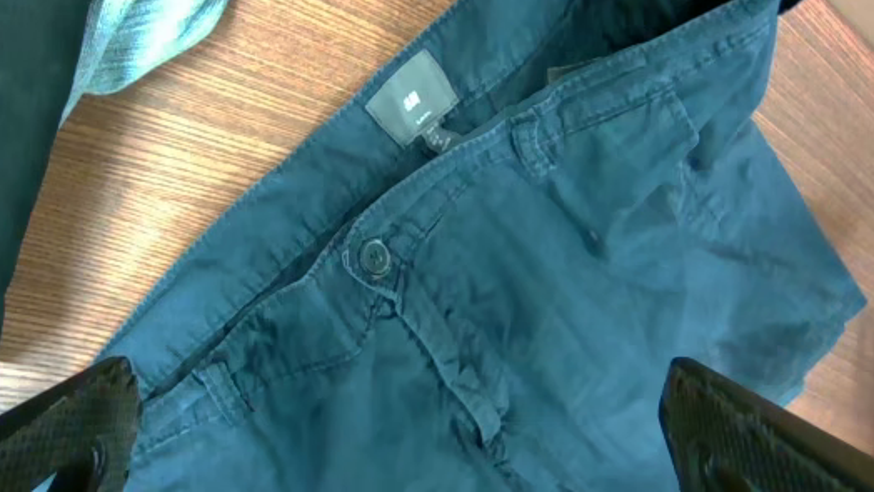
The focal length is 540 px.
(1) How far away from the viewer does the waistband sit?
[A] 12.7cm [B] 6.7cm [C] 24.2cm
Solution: [C] 24.2cm
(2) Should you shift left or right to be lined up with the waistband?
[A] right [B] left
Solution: [B] left
